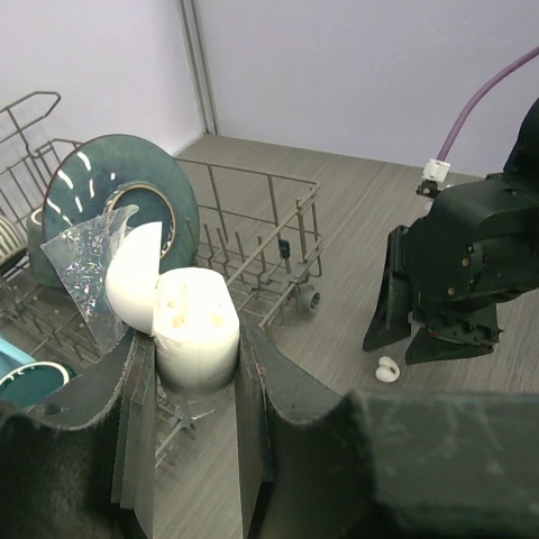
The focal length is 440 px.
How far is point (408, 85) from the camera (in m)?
0.703
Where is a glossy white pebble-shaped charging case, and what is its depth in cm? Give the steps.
Pixel: (195, 322)
Endpoints: (153, 331), (238, 331)
Apparent size = 238 - 153 = 85 px
Real size ~ 2.3 cm
Distance = focal length * real size / apparent size = 440 * 2.3 / 85 = 11.9 cm
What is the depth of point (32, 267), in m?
0.607
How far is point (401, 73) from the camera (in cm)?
69.9
